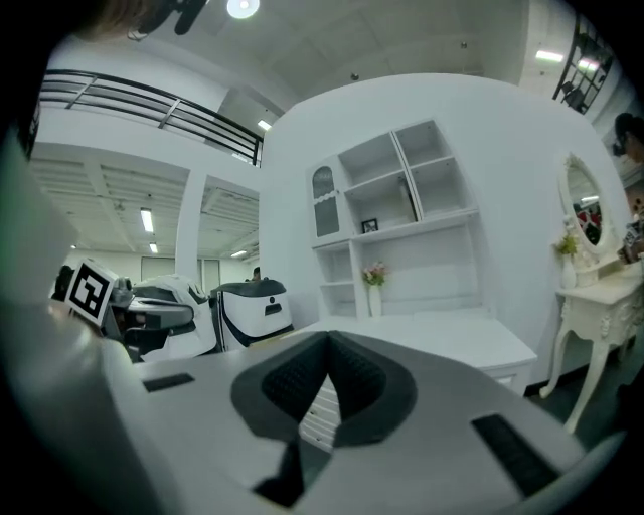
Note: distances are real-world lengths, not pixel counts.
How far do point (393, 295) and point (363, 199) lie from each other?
706 mm

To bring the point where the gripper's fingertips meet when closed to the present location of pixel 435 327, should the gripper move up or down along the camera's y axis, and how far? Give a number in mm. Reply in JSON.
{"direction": "down", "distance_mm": 275}

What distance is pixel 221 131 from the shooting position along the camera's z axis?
1771 millimetres

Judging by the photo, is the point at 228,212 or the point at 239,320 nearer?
the point at 239,320

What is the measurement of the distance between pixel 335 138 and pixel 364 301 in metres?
1.506

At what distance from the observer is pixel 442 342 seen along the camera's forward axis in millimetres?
439

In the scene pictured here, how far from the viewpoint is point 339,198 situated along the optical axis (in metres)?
0.934

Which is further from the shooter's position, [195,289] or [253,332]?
[253,332]

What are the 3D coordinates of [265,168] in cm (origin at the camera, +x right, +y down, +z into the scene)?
(-91.6, -132.0, 198.1)

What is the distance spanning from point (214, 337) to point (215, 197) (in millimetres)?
2264

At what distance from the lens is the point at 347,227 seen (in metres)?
0.894

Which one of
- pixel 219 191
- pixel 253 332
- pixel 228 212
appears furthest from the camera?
pixel 228 212

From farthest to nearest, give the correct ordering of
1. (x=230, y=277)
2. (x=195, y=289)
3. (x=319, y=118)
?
(x=230, y=277)
(x=319, y=118)
(x=195, y=289)

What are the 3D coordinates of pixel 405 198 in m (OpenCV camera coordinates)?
(0.448, -0.335, 0.781)

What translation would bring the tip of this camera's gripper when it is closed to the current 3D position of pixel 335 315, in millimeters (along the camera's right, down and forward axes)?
(72, 375, 963)

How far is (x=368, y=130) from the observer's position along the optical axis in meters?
1.080

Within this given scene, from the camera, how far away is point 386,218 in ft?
3.288

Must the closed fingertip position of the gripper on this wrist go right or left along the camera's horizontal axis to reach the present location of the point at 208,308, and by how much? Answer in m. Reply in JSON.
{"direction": "left", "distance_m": 0.744}

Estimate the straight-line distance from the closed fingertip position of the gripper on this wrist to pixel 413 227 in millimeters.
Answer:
815

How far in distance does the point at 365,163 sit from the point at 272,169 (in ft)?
4.592

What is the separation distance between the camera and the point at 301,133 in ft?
5.201

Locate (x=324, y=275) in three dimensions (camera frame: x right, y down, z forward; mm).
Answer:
(-15, 130, 1078)

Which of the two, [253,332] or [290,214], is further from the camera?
[290,214]

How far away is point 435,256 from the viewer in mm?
822

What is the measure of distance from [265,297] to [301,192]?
1.065 meters

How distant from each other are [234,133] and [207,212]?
5.138ft

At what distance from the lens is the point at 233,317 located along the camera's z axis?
0.952 m
